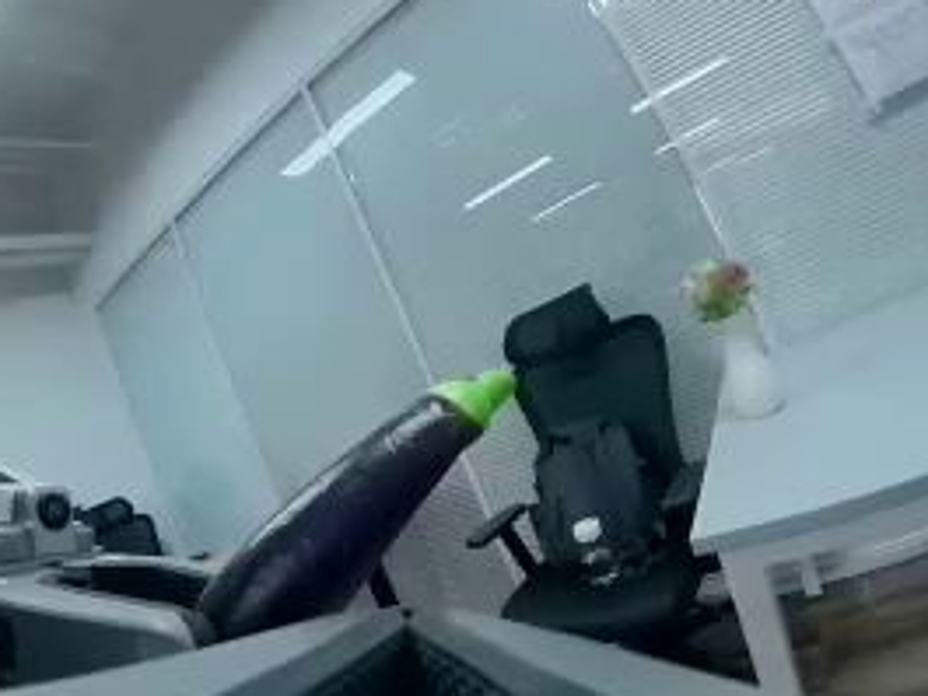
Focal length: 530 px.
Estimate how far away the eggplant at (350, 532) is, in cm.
18.2
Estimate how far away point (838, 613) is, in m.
1.282
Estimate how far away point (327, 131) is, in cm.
204.9
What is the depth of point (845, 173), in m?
1.181
